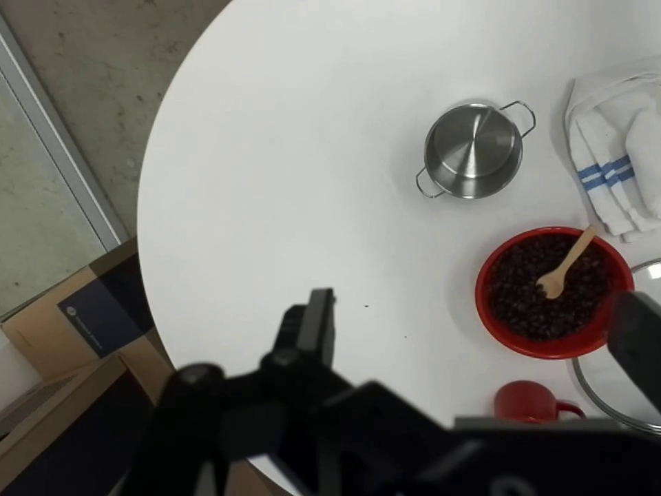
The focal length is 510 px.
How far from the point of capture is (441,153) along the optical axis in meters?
0.525

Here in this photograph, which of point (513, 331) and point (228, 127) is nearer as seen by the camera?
point (513, 331)

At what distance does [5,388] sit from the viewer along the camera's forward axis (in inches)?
47.18

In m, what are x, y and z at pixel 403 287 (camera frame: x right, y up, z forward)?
(0.096, -0.052, 0.653)

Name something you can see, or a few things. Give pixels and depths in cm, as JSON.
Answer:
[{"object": "small silver pot", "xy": [474, 147], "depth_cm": 51.3}, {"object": "round white table", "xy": [264, 193], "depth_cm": 65.9}]

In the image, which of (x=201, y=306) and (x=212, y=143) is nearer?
(x=212, y=143)

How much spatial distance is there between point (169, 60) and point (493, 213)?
1.200m

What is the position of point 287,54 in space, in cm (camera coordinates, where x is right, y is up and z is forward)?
(-4.8, 22.0, 58.0)

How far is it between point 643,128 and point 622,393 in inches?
12.22

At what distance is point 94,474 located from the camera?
96.4 cm

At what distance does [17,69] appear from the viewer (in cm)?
159.0

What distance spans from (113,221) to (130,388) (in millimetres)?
807

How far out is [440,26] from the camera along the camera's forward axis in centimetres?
52.1

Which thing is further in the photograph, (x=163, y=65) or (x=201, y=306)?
(x=163, y=65)

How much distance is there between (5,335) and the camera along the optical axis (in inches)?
48.78

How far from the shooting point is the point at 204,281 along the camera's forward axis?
2.438ft

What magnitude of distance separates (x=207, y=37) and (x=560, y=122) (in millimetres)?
409

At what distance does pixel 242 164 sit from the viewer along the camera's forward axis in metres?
0.651
